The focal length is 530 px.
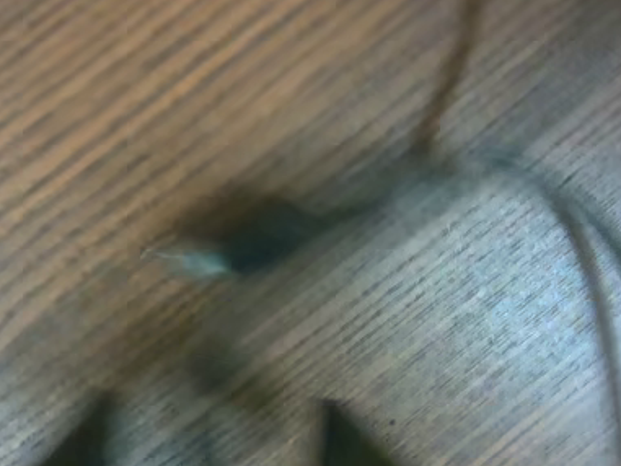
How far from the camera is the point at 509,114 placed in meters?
0.113

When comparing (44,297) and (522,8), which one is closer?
(44,297)

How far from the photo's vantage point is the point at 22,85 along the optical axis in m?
0.082

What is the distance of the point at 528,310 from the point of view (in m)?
0.121

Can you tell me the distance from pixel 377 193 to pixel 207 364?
0.152 ft

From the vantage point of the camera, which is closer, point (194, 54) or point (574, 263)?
point (194, 54)

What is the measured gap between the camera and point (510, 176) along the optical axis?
0.115 metres

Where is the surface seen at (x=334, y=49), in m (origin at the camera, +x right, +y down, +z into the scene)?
(0.004, -0.034, 0.099)

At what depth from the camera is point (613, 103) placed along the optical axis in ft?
0.395

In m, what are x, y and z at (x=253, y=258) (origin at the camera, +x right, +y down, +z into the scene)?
(-0.011, 0.005, 0.099)

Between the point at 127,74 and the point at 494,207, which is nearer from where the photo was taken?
the point at 127,74

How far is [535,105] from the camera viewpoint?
0.114m

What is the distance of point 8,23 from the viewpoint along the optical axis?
3.15 inches

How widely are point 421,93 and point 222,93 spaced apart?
0.127 ft

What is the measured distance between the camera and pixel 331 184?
0.336ft

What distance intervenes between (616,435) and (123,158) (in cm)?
12.7

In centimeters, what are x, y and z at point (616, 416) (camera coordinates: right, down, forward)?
(6.9, 4.2, 13.3)

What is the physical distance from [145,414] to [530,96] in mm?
98

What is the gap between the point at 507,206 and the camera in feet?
0.379

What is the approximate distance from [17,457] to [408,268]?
83 mm

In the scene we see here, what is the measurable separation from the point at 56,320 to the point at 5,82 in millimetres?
42
